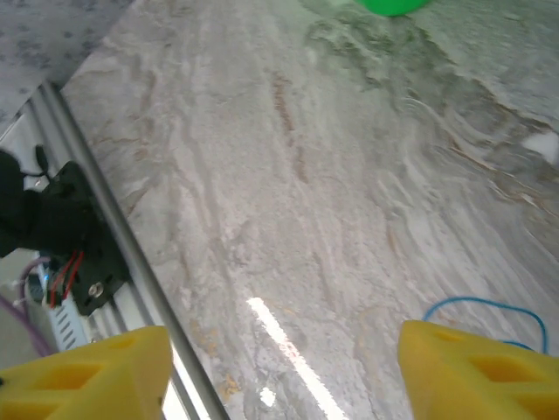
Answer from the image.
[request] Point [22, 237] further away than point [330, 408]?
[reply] yes
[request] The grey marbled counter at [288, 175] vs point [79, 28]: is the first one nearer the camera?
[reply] yes
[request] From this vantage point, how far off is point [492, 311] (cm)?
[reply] 20.3
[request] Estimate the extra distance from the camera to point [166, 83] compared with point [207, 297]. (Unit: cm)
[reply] 10.6
